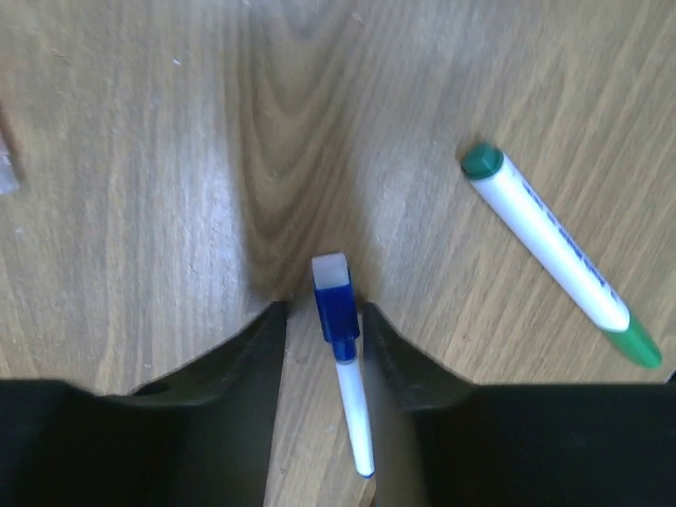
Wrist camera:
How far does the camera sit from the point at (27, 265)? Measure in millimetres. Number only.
137
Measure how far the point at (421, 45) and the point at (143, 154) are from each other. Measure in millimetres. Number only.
88
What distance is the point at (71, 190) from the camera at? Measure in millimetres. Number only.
127
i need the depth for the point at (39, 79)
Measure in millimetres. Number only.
112
